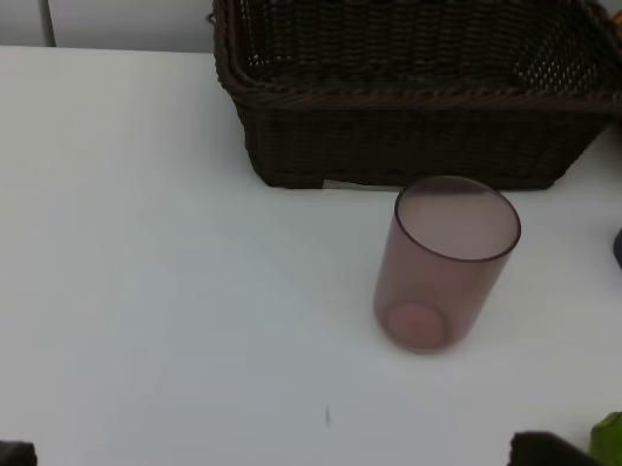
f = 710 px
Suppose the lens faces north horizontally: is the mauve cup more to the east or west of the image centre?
east
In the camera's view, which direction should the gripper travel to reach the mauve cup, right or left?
right
